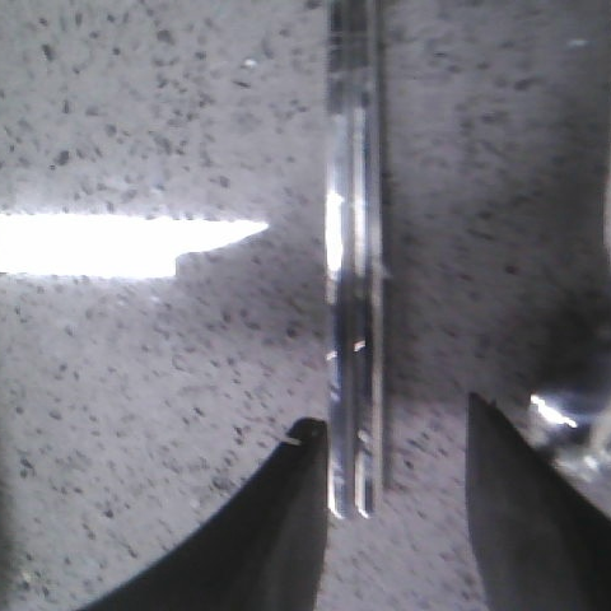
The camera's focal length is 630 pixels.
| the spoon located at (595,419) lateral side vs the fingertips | right |
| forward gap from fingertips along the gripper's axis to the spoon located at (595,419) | 43 mm |
